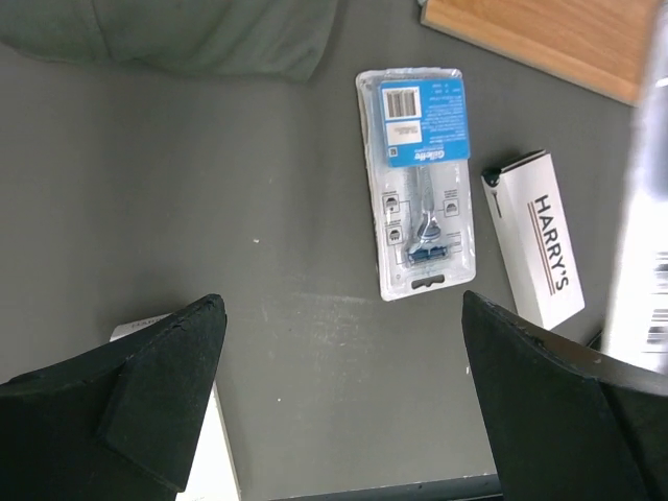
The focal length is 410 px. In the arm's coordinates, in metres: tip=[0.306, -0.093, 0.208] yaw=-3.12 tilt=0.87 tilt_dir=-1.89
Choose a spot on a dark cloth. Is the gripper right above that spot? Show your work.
Dark cloth: pixel (209, 37)
Where the gripper would land: (258, 260)
Offset right in the picture ≈ -0.038 m
Offset up in the picture ≈ 0.137 m
Picture right, in the arm's axes = (cos(yaw), sin(yaw)) = (cos(-3.12), sin(-3.12)) = (-1.000, -0.022)
Picture up, in the arm's axes = (-sin(yaw), cos(yaw)) = (0.022, -1.000)
Move = offset right × picture right + offset up × picture up = -0.038 × (-1.000, -0.022) + 0.137 × (0.022, -1.000) = (0.041, -0.136) m
Target = tip + move = (0.306, -0.093) + (0.041, -0.136) = (0.347, -0.229) m
Length of the move = √(0.041² + (-0.136)²) = 0.142 m
Lined up (within 0.02 m)? 0.142 ≥ 0.02, so no
